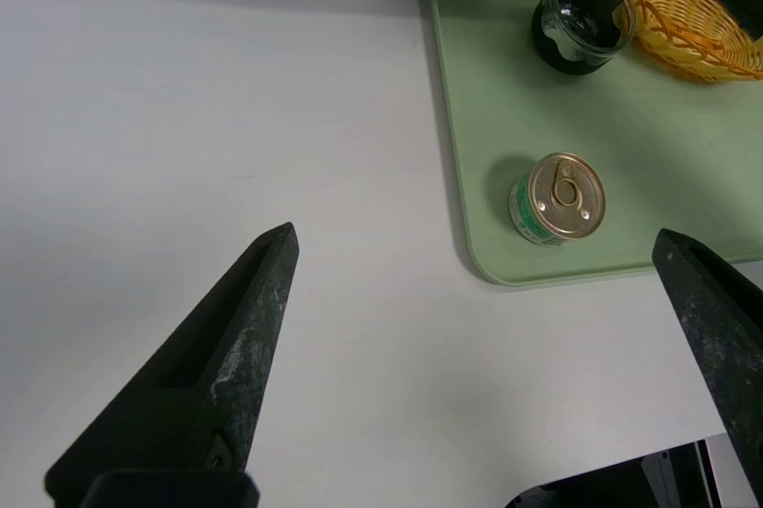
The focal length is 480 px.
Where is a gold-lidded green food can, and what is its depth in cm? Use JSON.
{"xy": [558, 198], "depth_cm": 34.7}
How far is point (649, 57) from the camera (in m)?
0.45
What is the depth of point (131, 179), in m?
0.30
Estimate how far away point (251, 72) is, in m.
0.33
